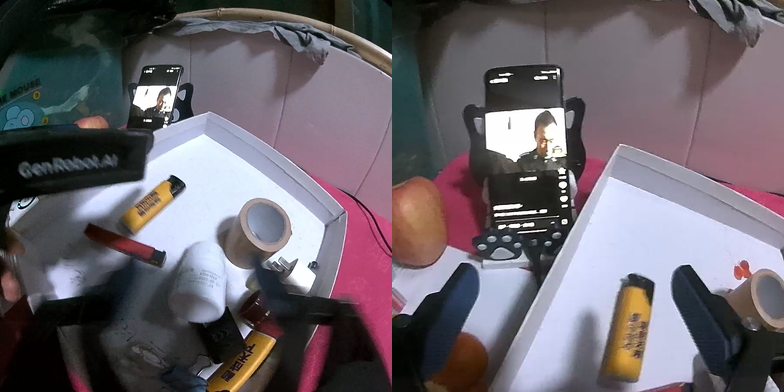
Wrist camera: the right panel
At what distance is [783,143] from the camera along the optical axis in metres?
0.31

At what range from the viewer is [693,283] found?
0.313 feet

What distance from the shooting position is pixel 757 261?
0.25 m

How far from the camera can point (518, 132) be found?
9.01 inches

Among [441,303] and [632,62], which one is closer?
[441,303]

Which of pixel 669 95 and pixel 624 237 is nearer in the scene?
pixel 624 237

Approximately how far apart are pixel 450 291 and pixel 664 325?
0.16 m

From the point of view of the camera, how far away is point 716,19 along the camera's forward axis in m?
0.22

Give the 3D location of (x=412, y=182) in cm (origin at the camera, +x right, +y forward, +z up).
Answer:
(-16.3, 21.0, 1.4)

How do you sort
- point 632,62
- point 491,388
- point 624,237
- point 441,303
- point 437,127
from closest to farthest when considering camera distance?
point 441,303 → point 491,388 → point 624,237 → point 632,62 → point 437,127

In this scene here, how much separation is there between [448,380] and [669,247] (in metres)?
0.21

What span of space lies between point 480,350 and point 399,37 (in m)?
0.34

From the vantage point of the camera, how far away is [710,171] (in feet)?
1.19

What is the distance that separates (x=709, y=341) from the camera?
0.241 feet

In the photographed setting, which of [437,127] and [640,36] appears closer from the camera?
[640,36]

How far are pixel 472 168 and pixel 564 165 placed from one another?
9.9cm

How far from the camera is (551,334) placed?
153mm

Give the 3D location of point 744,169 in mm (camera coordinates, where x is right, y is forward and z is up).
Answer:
(231, 348, 39)

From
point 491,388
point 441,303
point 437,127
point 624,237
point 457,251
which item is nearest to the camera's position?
point 441,303

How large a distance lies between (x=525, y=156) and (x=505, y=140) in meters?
0.02

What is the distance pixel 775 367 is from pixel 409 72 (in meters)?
0.41

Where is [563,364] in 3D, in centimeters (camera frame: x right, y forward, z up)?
(-1.4, 14.2, -10.4)

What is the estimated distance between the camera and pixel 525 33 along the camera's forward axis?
283 mm
